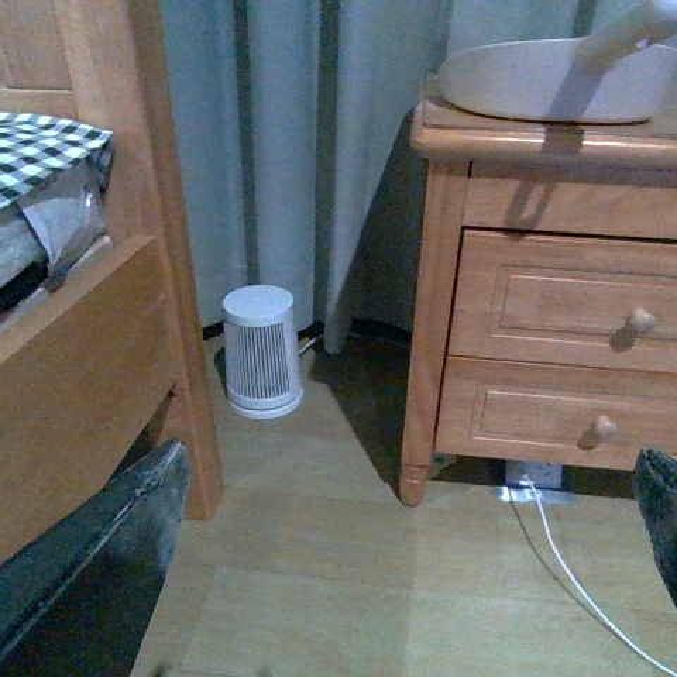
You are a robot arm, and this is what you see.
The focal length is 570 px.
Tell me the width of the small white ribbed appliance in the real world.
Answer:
Somewhere near 114 millimeters.
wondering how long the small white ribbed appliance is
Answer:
around 222 millimeters
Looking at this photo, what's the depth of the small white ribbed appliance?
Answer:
I'd estimate 876 millimeters.
